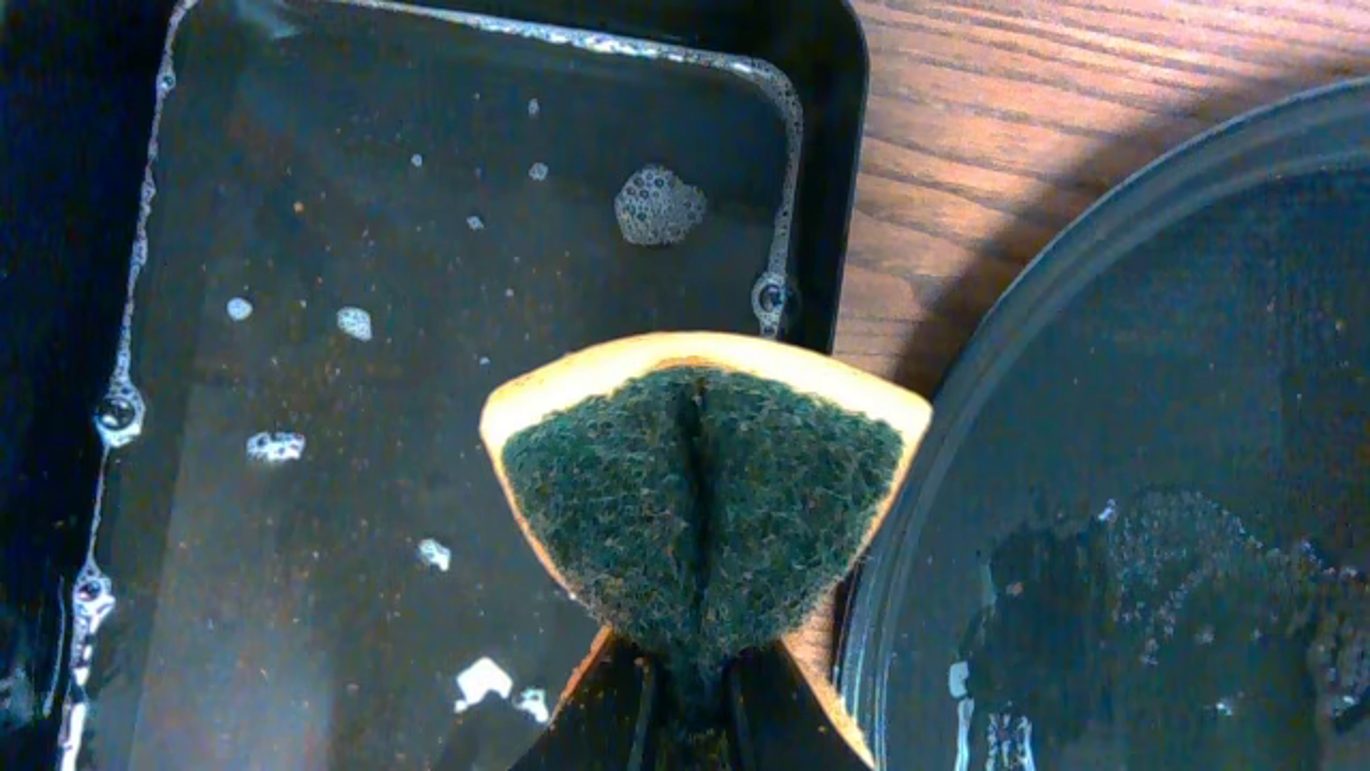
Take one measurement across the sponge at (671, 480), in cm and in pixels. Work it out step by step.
Actual size ≈ 3.9 cm
Edge pixels: (573, 595), (787, 346)
Apparent size = √((787 − 573)² + (595 − 346)²) = 328 px
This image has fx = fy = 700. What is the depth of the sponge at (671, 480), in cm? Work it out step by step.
Depth = focal length × actual size ÷ apparent size = 700 × 3.9 ÷ 328 = 8.3 cm
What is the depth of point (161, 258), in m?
0.18
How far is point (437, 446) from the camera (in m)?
0.19
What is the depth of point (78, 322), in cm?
17.0
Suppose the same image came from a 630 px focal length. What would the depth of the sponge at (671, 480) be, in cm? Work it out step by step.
Depth = focal length × actual size ÷ apparent size = 630 × 3.9 ÷ 328 = 7.5 cm
